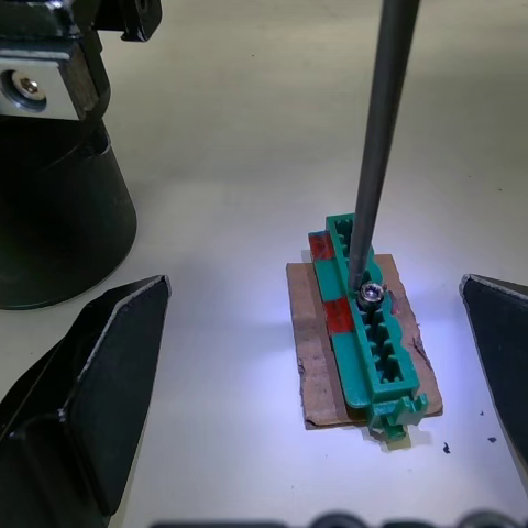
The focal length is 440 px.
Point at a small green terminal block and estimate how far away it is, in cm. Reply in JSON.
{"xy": [375, 367], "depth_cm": 8.3}
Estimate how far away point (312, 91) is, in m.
0.158
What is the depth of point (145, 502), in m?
0.075
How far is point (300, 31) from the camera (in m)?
0.189
